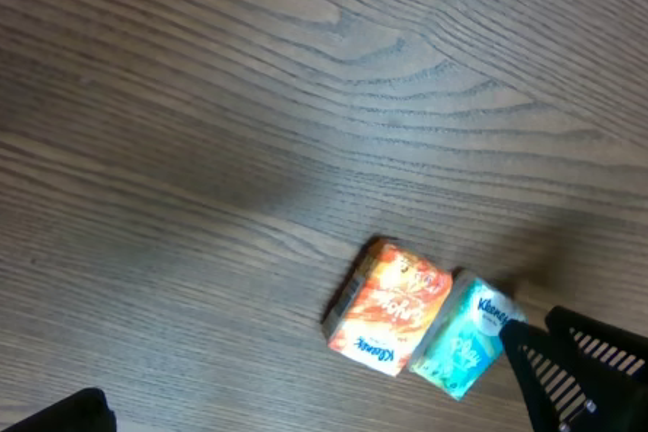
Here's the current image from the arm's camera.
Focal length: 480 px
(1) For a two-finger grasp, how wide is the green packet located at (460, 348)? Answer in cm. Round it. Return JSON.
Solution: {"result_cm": 5}
